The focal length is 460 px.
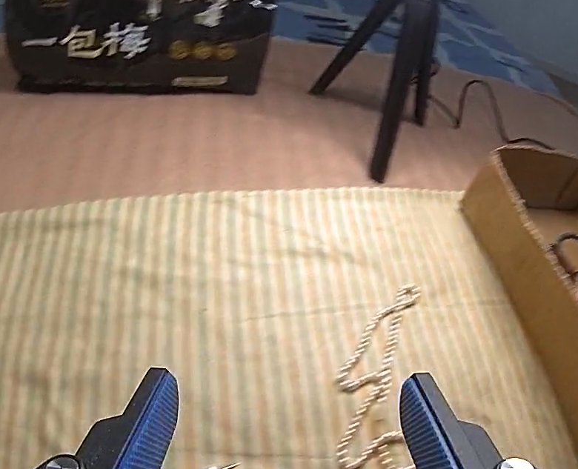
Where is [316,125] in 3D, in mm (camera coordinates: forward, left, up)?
(408, -25, 99)

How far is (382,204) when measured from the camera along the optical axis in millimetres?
343

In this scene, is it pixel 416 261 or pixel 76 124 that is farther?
pixel 76 124

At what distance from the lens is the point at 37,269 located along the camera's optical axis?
243mm

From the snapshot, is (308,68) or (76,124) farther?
(308,68)

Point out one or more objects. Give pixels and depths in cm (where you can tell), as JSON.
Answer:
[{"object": "box", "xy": [528, 255], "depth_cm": 27.3}, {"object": "black tripod", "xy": [406, 41], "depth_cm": 33.0}, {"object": "cream bead necklace", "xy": [376, 380]}, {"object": "black printed bag", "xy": [143, 11], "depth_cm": 34.0}]

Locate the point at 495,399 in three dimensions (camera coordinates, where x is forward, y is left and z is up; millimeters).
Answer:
(247, -127, -100)

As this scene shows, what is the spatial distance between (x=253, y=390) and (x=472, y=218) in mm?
221

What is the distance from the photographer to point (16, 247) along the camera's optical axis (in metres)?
0.248

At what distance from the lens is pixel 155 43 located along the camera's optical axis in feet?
1.173

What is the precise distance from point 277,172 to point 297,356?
15.4 cm

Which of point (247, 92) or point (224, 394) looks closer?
point (224, 394)

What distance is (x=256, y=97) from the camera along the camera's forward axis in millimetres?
421

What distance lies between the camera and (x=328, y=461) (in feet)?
0.676

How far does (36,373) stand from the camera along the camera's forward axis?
20.2 cm

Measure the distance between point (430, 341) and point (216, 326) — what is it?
0.428ft

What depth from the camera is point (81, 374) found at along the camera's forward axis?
21.0 cm

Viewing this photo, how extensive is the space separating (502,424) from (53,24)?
0.449 metres
